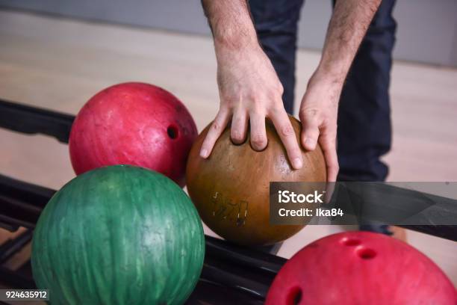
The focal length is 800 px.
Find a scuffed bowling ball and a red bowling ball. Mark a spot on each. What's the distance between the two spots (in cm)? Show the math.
Scuffed bowling ball: at (246, 185), depth: about 121.8 cm
Red bowling ball: at (134, 130), depth: about 134.7 cm
Difference in the image plane: about 20.6 cm
Depth difference = 134.7 - 121.8 = 12.9 cm
Total distance = sqrt(difference in the image plane^2 + depth difference^2) = sqrt(20.6^2 + 12.9^2) = 24.3 cm
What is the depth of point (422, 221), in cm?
135.4
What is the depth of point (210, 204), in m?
1.263
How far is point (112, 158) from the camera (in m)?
1.350
